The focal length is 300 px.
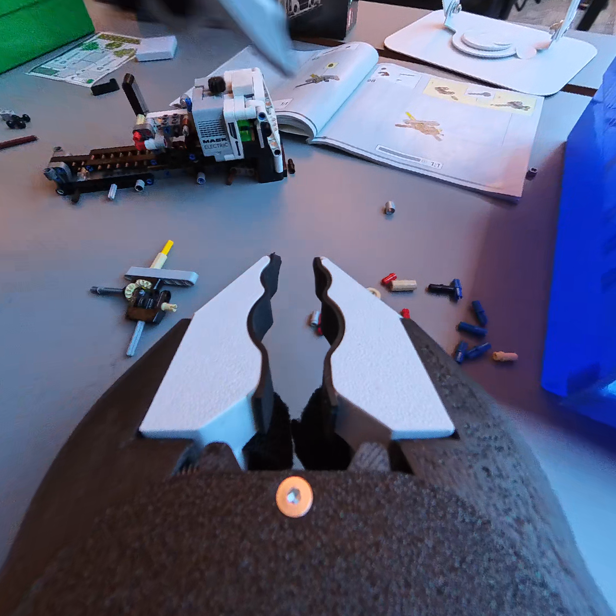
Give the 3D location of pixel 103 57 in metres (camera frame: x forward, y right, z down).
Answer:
(0.396, -0.291, -0.357)

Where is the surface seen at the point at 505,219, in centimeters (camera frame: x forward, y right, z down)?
(24.2, 15.8, -7.2)

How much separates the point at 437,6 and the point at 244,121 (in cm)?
132.1

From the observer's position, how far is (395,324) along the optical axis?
0.093 meters

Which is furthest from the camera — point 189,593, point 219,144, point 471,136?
point 471,136

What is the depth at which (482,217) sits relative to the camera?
9.55 inches

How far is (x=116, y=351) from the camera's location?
0.194m

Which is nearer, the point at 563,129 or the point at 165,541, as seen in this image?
the point at 165,541

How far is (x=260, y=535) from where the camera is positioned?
4.7 cm

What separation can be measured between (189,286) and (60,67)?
0.439 metres

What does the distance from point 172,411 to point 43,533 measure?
0.085ft

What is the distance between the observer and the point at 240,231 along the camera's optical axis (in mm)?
241

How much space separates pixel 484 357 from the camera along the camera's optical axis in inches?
7.43

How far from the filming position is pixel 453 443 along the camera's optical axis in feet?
0.210

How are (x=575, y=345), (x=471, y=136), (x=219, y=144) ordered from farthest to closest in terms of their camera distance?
(x=471, y=136)
(x=219, y=144)
(x=575, y=345)

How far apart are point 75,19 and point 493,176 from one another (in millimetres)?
619

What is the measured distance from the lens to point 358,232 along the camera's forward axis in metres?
0.238

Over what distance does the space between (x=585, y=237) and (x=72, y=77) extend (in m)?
0.577

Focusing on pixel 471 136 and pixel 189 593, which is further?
pixel 471 136

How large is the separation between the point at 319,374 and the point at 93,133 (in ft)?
1.172

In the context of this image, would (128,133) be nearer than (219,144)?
No

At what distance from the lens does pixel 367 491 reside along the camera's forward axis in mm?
52

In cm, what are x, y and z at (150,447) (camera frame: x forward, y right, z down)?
(6.2, -3.2, 2.8)
